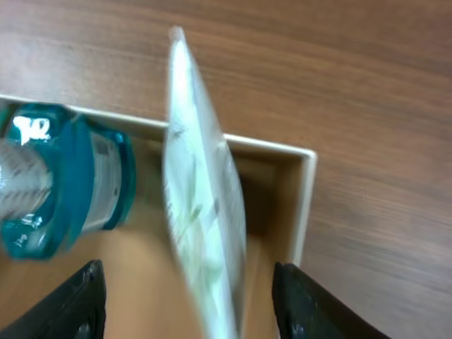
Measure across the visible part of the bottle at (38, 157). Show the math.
Physical span ≈ 6.8 cm
Opposite edges: (1, 241), (61, 105)
Span in the image = √((61 - 1)² + (241 - 105)²) = 149 px
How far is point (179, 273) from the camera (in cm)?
27.1
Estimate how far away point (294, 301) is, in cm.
7.7
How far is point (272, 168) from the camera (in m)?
0.274
